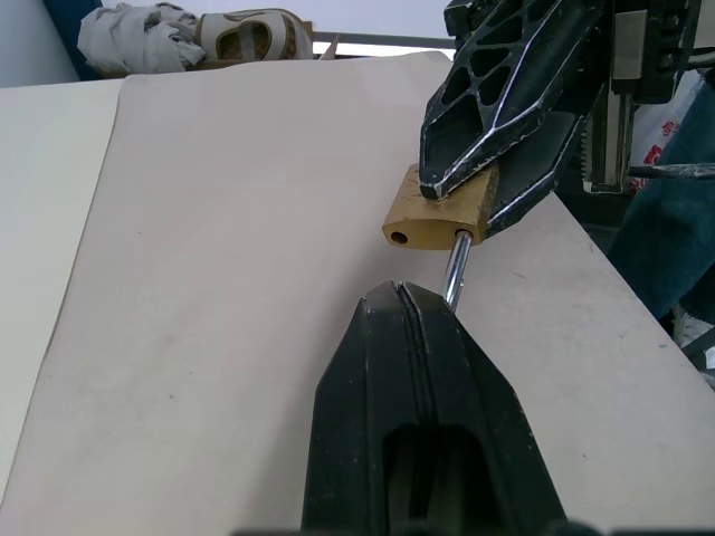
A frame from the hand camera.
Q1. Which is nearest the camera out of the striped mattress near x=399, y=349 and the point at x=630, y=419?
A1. I can't answer that: there isn't a striped mattress in the photo.

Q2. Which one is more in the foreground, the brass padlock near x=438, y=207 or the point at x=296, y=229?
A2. the brass padlock near x=438, y=207

